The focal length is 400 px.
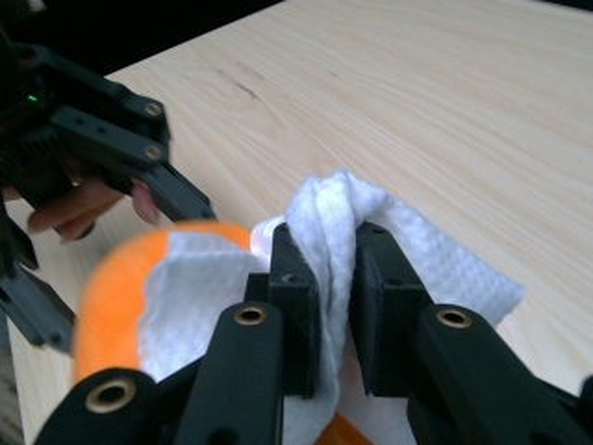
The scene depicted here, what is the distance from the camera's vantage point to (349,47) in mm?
456

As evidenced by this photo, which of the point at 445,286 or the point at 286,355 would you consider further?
the point at 445,286

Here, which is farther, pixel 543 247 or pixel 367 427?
pixel 543 247

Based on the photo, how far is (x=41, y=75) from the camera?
16.5 cm

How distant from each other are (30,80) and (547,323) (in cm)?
26.9

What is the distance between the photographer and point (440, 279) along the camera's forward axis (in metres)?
0.11

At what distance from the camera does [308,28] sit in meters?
0.51

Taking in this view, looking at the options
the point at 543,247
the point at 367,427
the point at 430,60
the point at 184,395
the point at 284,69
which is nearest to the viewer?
the point at 184,395

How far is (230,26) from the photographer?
0.55 metres

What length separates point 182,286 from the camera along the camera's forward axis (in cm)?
9.7

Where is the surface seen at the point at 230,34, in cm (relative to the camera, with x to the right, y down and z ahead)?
(-8.8, -25.0, 53.2)

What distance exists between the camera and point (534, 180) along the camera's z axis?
28.0 centimetres

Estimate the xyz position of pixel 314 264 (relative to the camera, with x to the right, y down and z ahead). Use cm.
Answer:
(0.4, 0.9, 8.6)

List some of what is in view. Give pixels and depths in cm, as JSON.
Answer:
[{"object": "folded white wipe", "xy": [443, 269], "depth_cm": 11.3}, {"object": "toy", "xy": [115, 297], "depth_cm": 11.3}]

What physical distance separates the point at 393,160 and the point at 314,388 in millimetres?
258

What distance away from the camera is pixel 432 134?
12.98 inches

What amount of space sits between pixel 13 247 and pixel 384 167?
0.799 feet

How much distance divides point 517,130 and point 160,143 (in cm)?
28.0
